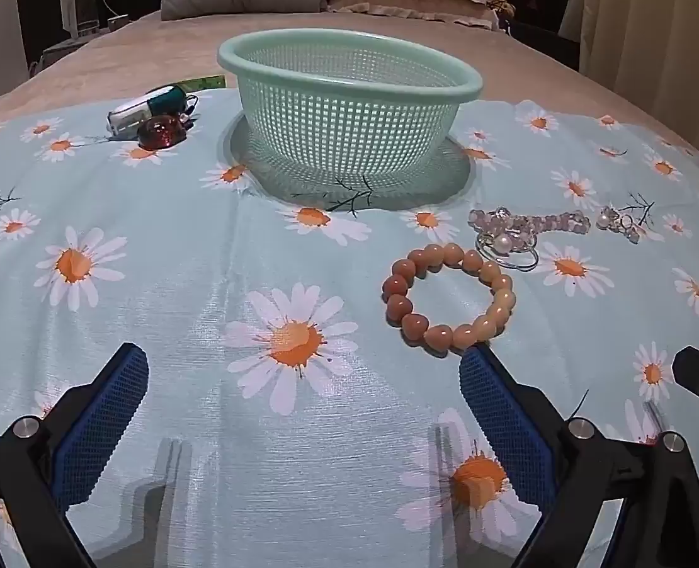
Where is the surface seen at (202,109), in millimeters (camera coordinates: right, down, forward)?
(-152, -181, 355)

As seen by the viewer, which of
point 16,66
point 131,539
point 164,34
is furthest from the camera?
point 16,66

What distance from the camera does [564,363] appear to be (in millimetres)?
174

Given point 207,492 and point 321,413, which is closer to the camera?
point 207,492

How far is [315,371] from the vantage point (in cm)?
16.2

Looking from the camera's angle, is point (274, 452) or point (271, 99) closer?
point (274, 452)

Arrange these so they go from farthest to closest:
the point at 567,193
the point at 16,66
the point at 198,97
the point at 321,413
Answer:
the point at 16,66, the point at 198,97, the point at 567,193, the point at 321,413

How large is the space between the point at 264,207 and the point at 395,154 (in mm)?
96

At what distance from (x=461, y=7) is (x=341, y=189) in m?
1.384

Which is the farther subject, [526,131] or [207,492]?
[526,131]

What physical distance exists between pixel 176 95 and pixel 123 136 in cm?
6.7

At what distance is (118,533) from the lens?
0.101m

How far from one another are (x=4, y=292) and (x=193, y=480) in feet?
0.523

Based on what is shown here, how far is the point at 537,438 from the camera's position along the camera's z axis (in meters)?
0.072

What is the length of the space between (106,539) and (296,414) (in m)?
0.093

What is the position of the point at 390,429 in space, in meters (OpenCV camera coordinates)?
(0.017, 0.058, 0.147)

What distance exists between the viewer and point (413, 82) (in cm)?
34.0

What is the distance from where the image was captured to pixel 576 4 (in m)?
1.313

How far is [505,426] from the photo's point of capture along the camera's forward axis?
0.086 m

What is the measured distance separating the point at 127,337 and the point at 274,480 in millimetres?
94

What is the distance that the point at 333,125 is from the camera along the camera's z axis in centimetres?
22.3

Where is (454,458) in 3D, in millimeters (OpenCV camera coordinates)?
(43, 70, 140)

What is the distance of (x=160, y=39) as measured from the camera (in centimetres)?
70.1
